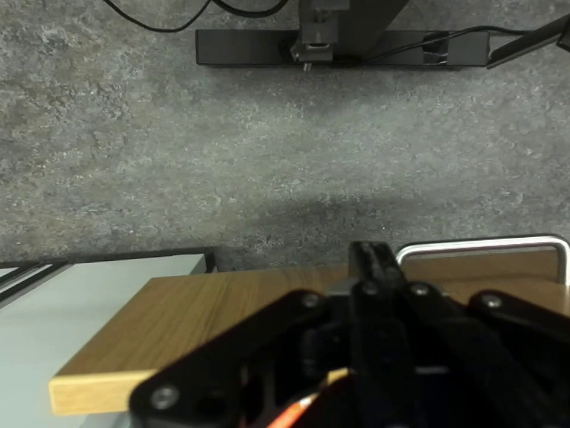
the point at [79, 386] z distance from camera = 197 millimeters
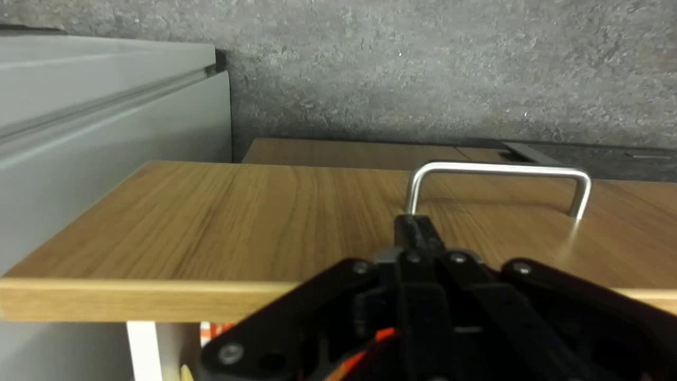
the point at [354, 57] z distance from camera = 924 millimeters
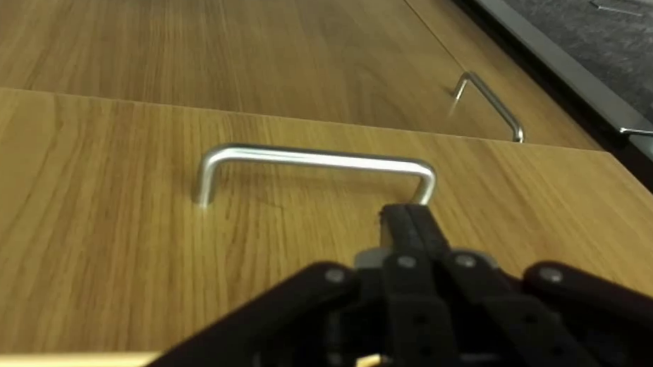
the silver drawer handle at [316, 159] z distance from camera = 219 millimeters
